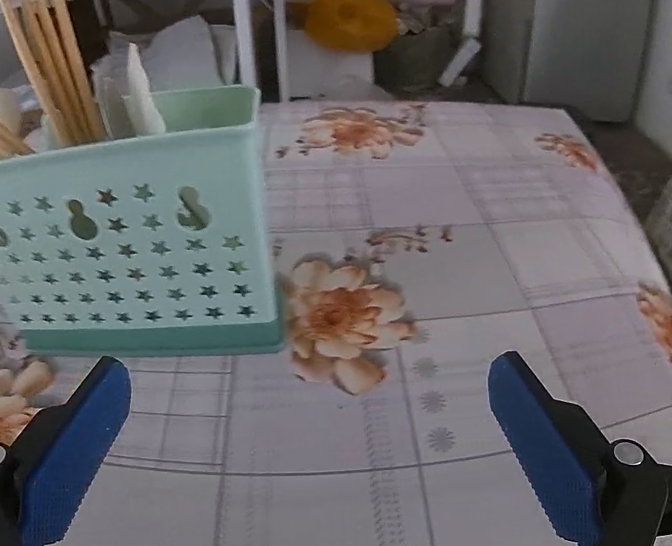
whether the mint-green utensil holder at x=126, y=241 is farther from the viewer than the flowered tablecloth at x=481, y=270
[a] Yes
[b] No
Answer:
[b]
Estimate depth: pixel x=122, y=167.
[a] 62.3 cm
[b] 17.5 cm
[c] 33.0 cm
[d] 9.3 cm
Answer:
[b]
What's the camera's distance to pixel x=459, y=27?
[a] 119.2 cm
[b] 171.5 cm
[c] 246.9 cm
Answer:
[b]
Find out if pixel x=248, y=25 is farther than 40 cm from the camera
[a] No
[b] Yes
Answer:
[b]
How far away from the viewer does pixel x=185, y=119 sit?
[a] 5.1 cm
[b] 21.6 cm
[c] 13.4 cm
[d] 8.3 cm
Answer:
[b]
Kindly provide the distance between the flowered tablecloth at x=481, y=270 and the mint-green utensil holder at x=126, y=241.
[a] 23.8 cm
[b] 49.1 cm
[c] 101.3 cm
Answer:
[a]
For pixel x=315, y=265 and pixel x=297, y=141, whose distance to the camera is larger?
[a] pixel x=297, y=141
[b] pixel x=315, y=265
Answer:
[a]
What's the depth of pixel x=348, y=205 in this frame?
[a] 37.7 cm
[b] 8.0 cm
[c] 81.9 cm
[d] 17.3 cm
Answer:
[a]
